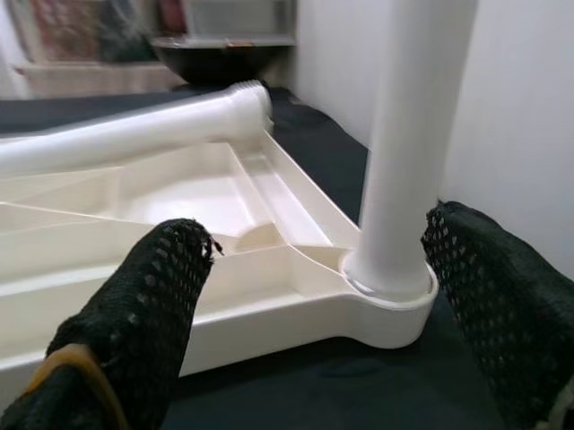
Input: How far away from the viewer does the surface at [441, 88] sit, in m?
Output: 0.181 metres.
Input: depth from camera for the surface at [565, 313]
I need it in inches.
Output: 2.3 inches.
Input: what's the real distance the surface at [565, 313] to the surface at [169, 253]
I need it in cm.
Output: 7.3 centimetres.
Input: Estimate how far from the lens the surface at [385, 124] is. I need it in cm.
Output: 19.7 centimetres.
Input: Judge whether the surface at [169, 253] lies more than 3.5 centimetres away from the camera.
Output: Yes.
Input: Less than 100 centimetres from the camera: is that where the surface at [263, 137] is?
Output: Yes.
